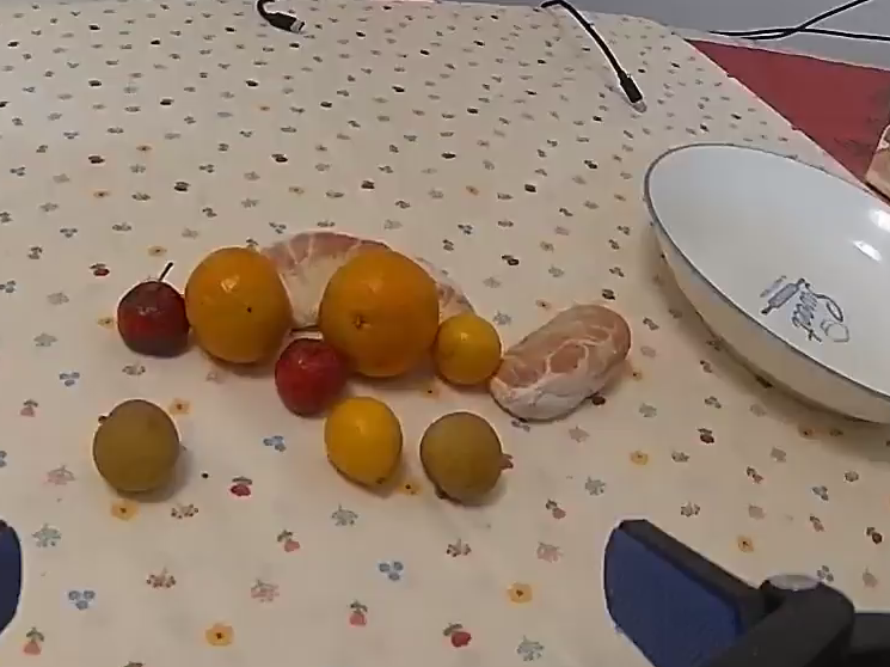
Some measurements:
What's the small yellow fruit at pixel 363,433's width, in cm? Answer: 2.4 cm
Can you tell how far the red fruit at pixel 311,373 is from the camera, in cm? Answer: 29.0 cm
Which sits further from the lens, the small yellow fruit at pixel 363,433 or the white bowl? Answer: the white bowl
